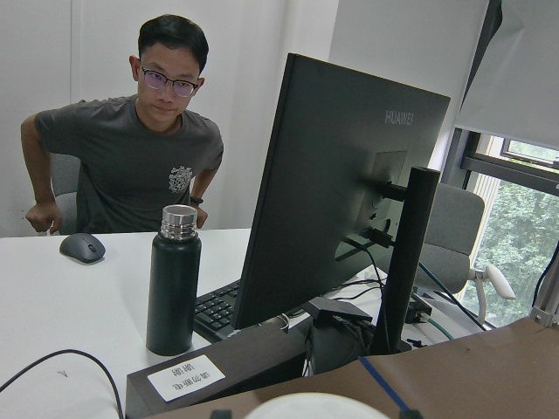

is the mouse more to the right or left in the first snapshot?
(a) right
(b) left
b

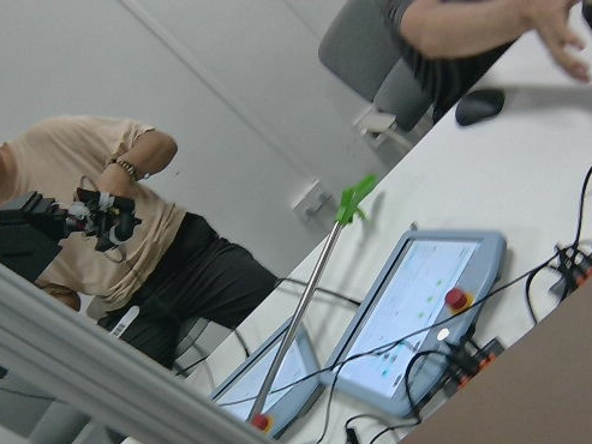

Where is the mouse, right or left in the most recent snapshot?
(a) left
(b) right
b

